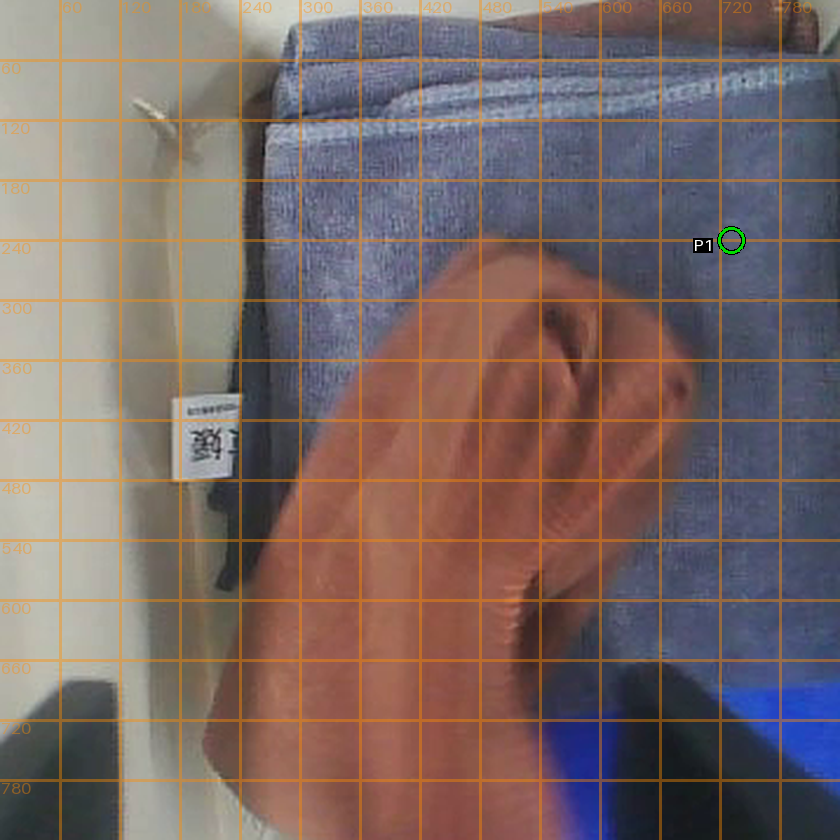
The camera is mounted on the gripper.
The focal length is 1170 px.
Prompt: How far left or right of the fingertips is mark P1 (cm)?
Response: right 10.1 cm

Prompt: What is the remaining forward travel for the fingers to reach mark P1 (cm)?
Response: 20.0 cm

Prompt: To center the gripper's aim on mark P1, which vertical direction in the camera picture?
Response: up

